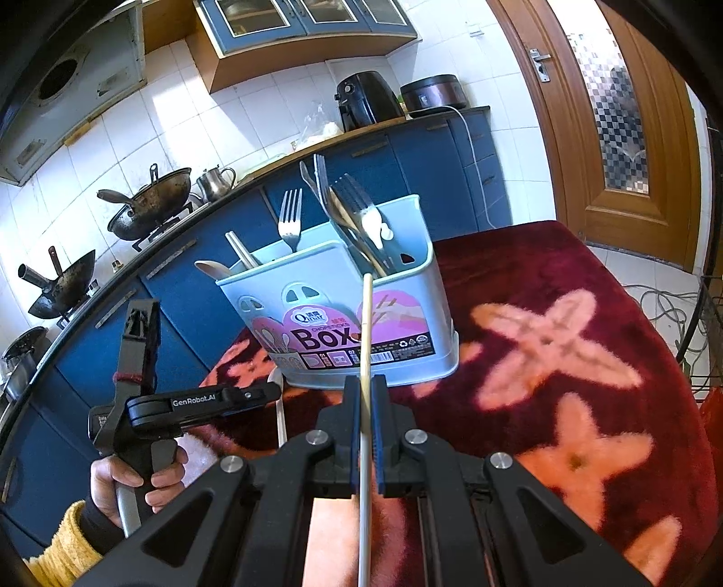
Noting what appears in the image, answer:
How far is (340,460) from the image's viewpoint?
7.4 cm

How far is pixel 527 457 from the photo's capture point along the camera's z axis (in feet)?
0.436

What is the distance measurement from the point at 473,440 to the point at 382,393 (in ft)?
0.327

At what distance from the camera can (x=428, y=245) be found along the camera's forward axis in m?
0.197

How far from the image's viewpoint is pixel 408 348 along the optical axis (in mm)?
217

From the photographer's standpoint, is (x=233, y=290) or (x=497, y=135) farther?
(x=497, y=135)

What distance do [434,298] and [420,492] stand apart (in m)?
0.145

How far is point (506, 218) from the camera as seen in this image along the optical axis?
1.351 metres

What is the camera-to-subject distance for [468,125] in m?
1.004

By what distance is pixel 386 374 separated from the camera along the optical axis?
237 millimetres

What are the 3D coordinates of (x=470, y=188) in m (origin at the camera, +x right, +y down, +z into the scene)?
(0.492, -0.567, 1.103)

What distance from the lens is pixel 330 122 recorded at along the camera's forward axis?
88.5 centimetres

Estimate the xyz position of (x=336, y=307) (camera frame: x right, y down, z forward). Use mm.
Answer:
(-19, -4, 202)

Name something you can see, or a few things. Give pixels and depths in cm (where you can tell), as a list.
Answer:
- light blue utensil box (357, 334)
- plush maroon cloth (564, 280): 24.8 cm

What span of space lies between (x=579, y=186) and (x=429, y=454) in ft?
5.003

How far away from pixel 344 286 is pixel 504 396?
144 millimetres

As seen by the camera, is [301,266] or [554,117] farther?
[554,117]

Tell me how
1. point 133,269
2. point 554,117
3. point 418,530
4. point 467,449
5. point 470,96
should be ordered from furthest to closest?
point 470,96 → point 554,117 → point 133,269 → point 467,449 → point 418,530
